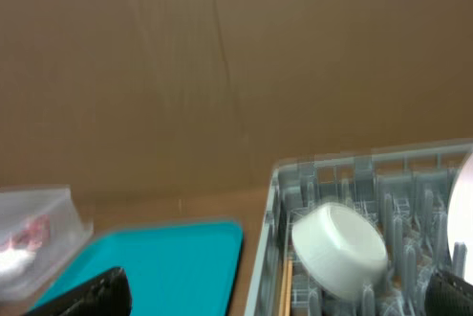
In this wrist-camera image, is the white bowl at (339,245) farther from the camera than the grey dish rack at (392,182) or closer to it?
closer
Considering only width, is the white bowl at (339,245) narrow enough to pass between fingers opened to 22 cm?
Yep.
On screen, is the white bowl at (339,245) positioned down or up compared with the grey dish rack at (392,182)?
down
